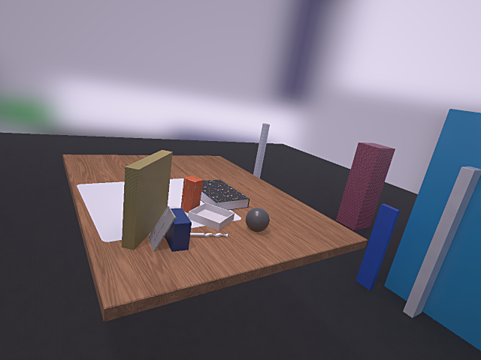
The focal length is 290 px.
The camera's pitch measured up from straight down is 72°.
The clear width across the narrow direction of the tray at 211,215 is 85 millimetres.
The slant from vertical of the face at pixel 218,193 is 90°.
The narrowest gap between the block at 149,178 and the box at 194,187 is 60 millimetres.
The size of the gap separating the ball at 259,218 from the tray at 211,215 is 44 millimetres.
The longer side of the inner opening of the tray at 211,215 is 96 millimetres.
